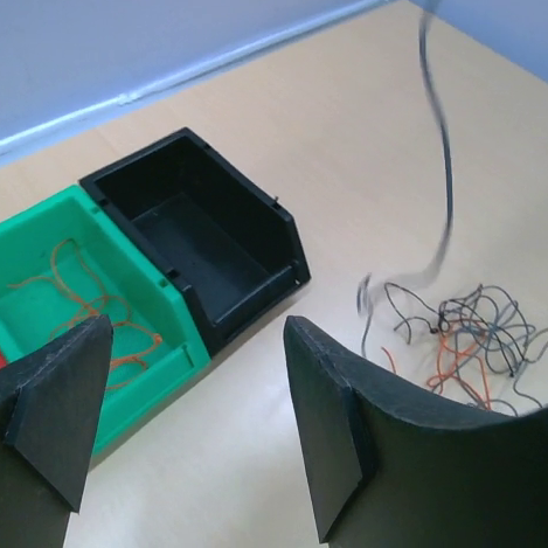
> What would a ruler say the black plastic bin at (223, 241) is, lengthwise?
17.9cm
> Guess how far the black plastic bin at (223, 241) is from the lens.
45.6cm
